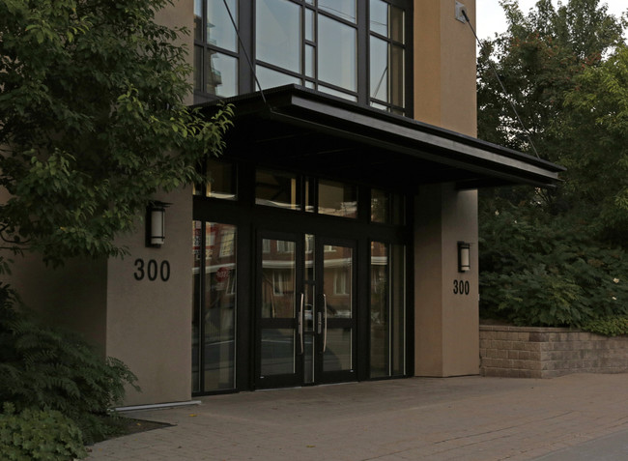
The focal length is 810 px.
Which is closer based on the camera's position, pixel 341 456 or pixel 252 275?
pixel 341 456

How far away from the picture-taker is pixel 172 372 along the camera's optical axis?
393 inches

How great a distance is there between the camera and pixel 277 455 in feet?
23.1

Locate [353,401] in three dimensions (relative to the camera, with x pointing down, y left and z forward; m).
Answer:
(2.29, -0.52, 10.84)

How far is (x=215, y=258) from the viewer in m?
11.3

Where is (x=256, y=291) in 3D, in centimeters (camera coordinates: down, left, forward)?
(89, 84, 1179)

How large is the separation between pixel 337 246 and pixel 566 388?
4.24 metres

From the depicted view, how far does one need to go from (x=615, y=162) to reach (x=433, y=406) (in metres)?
9.95

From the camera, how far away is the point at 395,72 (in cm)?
1467

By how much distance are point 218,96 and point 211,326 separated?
320cm

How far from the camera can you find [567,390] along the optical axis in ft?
40.2

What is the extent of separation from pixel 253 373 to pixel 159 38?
504cm

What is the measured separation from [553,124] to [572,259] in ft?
23.3

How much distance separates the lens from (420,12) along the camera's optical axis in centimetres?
1488

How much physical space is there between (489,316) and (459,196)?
2533 millimetres

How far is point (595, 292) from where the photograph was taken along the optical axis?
1568 cm

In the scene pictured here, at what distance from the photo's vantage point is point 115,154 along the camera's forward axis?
754 centimetres

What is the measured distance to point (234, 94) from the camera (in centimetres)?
1155

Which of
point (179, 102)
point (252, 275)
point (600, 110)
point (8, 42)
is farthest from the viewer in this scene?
point (600, 110)

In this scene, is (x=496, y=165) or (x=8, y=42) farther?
(x=496, y=165)

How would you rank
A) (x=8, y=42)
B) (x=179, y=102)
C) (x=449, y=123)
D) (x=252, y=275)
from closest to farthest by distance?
1. (x=8, y=42)
2. (x=179, y=102)
3. (x=252, y=275)
4. (x=449, y=123)

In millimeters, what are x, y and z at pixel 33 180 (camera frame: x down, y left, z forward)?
(-411, 2297, 6617)

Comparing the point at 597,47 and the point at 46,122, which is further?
the point at 597,47
